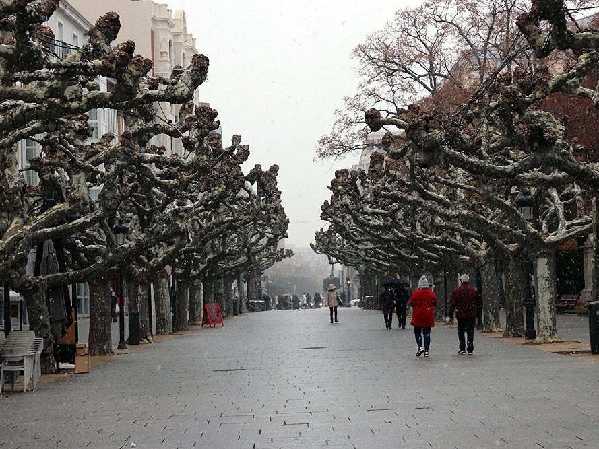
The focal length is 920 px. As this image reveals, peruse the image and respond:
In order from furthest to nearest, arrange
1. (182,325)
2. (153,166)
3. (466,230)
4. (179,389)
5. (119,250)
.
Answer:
(153,166) > (182,325) > (466,230) > (119,250) > (179,389)

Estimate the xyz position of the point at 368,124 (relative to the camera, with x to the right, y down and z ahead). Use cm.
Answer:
(123, -179, 1634)

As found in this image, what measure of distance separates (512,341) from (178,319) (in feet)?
52.4

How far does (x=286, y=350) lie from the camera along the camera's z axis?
22609 mm

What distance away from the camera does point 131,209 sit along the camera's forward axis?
1085 inches

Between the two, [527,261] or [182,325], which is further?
[182,325]

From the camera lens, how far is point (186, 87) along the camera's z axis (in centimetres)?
1262

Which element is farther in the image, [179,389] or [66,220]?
[66,220]

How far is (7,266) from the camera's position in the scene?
14.9 m

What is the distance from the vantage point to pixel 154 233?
74.0 feet

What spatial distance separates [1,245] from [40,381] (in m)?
2.96

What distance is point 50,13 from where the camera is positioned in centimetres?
1060

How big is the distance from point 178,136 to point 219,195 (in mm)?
8547

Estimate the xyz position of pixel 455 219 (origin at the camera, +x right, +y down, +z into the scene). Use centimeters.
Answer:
(410, -14, 2410)

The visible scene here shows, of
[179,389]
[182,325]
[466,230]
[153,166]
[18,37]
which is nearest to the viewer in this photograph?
[18,37]

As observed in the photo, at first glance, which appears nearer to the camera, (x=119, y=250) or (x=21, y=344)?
(x=21, y=344)

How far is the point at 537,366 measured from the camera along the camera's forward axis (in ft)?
52.7

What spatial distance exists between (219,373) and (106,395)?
340 cm

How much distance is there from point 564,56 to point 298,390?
29.7 metres

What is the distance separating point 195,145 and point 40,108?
29.4ft

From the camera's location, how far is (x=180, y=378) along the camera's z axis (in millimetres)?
15999

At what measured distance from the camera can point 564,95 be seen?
115 ft

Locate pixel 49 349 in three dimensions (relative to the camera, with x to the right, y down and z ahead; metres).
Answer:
(-4.93, 2.47, 18.11)
